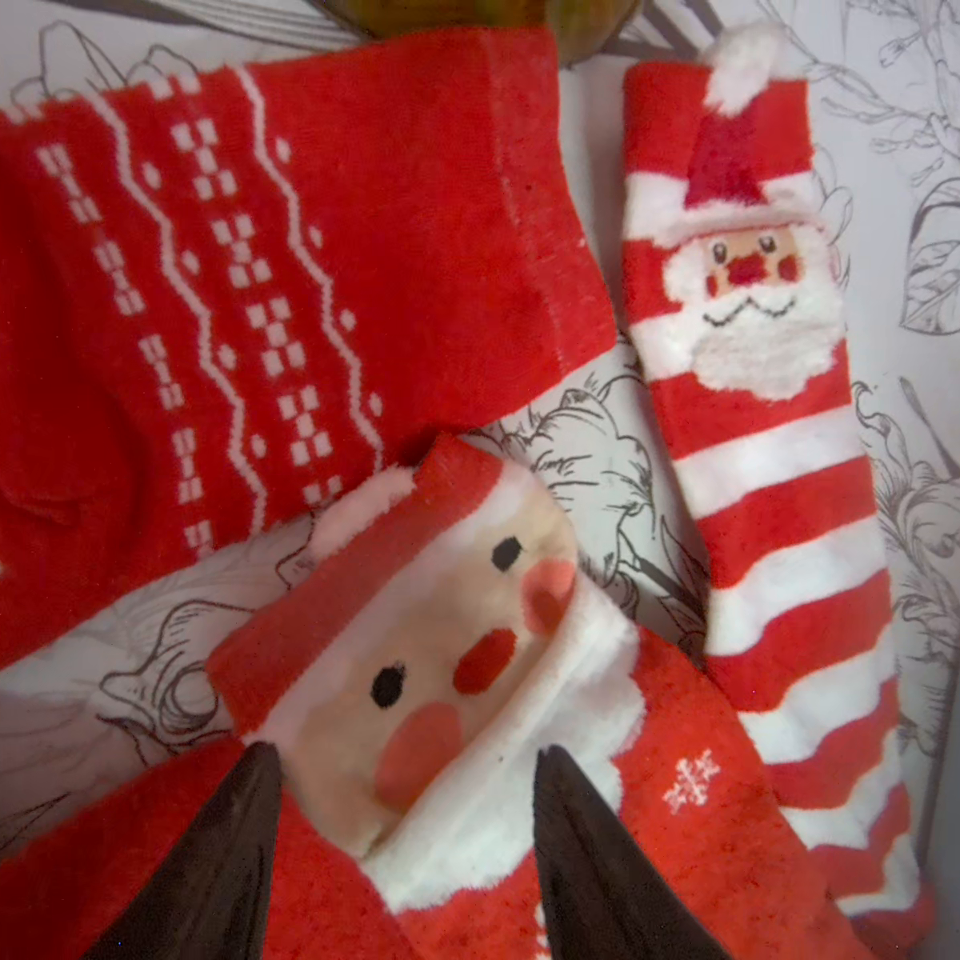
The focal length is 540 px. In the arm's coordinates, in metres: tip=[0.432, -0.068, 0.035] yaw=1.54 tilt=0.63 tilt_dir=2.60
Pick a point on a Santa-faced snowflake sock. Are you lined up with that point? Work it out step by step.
Santa-faced snowflake sock: pixel (442, 650)
Going straight down, the gripper lands at: (388, 744)
Offset right in the picture ≈ 0.013 m
Offset up in the picture ≈ 0.016 m
Picture right, in the arm's axes = (cos(yaw), sin(yaw)) = (cos(1.54), sin(1.54)) = (0.031, 1.000)
Picture up, in the arm's axes = (-sin(yaw), cos(yaw)) = (-1.000, 0.031)
Move = offset right × picture right + offset up × picture up = 0.013 × (0.031, 1.000) + 0.016 × (-1.000, 0.031) = (-0.016, 0.013) m
Goal = tip + move = (0.432, -0.068) + (-0.016, 0.013) = (0.416, -0.055) m
Distance to move = √((-0.016)² + 0.013²) = 0.021 m
Lined up (within 0.02 m)? 0.021 ≥ 0.02, so no
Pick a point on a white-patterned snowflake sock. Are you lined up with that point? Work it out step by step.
White-patterned snowflake sock: pixel (166, 290)
Going straight down, the gripper lands at: (388, 744)
Offset right in the picture ≈ -0.043 m
Offset up in the picture ≈ 0.082 m
Picture right, in the arm's axes = (cos(yaw), sin(yaw)) = (cos(1.54), sin(1.54)) = (0.031, 1.000)
Picture up, in the arm's axes = (-sin(yaw), cos(yaw)) = (-1.000, 0.031)
Move = offset right × picture right + offset up × picture up = -0.043 × (0.031, 1.000) + 0.082 × (-1.000, 0.031) = (-0.083, -0.040) m
Goal = tip + move = (0.432, -0.068) + (-0.083, -0.040) = (0.349, -0.108) m
Distance to move = √((-0.083)² + (-0.040)²) = 0.092 m
Lined up (within 0.02 m)? 0.092 ≥ 0.02, so no
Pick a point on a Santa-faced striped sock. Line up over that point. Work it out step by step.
Santa-faced striped sock: pixel (758, 466)
Going straight down, the gripper lands at: (388, 744)
Offset right in the picture ≈ 0.097 m
Offset up in the picture ≈ 0.055 m
Picture right, in the arm's axes = (cos(yaw), sin(yaw)) = (cos(1.54), sin(1.54)) = (0.031, 1.000)
Picture up, in the arm's axes = (-sin(yaw), cos(yaw)) = (-1.000, 0.031)
Move = offset right × picture right + offset up × picture up = 0.097 × (0.031, 1.000) + 0.055 × (-1.000, 0.031) = (-0.052, 0.099) m
Goal = tip + move = (0.432, -0.068) + (-0.052, 0.099) = (0.380, 0.031) m
Distance to move = √((-0.052)² + 0.099²) = 0.112 m
Lined up to begin with (within 0.02 m)? 0.112 ≥ 0.02, so no
